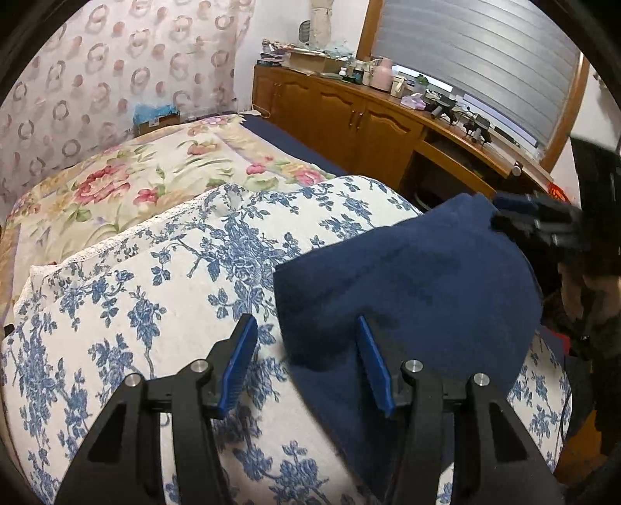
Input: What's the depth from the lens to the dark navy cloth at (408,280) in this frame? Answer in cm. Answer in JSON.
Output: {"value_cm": 14.1}
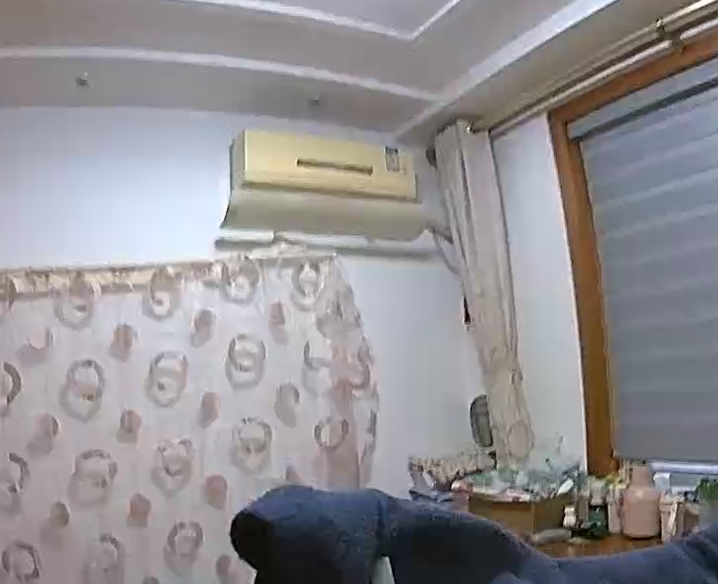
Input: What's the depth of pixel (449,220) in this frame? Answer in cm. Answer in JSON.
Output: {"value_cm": 267.8}
